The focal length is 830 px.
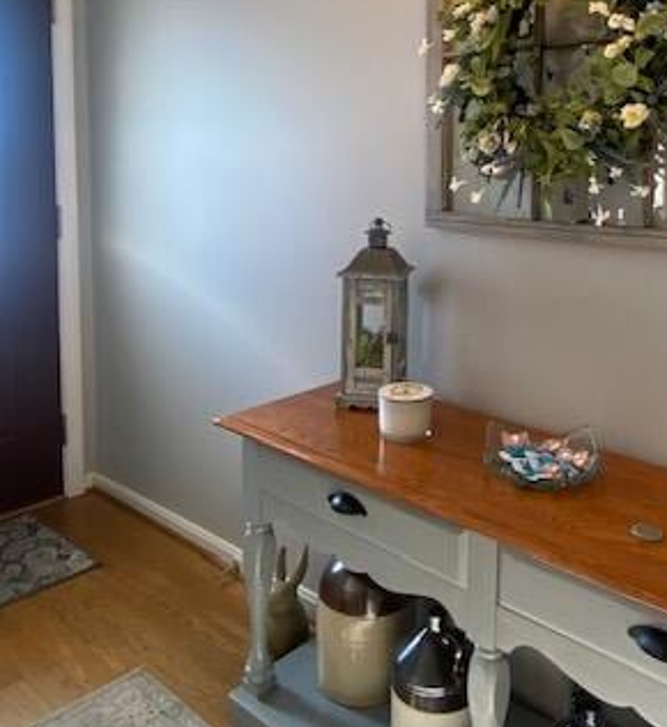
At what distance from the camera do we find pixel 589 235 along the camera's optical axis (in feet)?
5.27

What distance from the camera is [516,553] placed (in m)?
1.31

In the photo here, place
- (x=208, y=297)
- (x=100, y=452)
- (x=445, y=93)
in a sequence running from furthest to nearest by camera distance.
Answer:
1. (x=100, y=452)
2. (x=208, y=297)
3. (x=445, y=93)

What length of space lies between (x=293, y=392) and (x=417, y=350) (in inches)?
21.2

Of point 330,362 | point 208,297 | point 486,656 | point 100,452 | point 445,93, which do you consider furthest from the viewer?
point 100,452

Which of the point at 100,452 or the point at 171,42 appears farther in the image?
the point at 100,452

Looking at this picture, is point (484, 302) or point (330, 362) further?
point (330, 362)

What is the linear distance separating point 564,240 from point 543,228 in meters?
0.05

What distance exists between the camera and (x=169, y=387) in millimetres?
2997

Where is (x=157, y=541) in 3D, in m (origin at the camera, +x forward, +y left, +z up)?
(3.04, 0.61, -0.64)

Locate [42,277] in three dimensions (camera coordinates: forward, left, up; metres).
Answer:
(3.22, 1.04, 0.31)

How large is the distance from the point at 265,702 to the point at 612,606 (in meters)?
1.03

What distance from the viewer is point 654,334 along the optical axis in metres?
1.55

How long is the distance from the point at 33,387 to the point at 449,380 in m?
1.89

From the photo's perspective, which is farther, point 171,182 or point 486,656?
point 171,182

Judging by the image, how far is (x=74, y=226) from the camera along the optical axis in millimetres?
3248

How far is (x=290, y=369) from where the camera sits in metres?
2.46

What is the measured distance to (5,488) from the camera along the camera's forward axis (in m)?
3.27

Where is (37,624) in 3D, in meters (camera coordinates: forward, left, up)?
(2.57, 0.86, -0.77)

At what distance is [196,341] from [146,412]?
0.47 metres

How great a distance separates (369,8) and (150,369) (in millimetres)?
1547

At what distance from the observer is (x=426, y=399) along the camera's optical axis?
5.51ft

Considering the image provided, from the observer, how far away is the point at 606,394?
64.9 inches
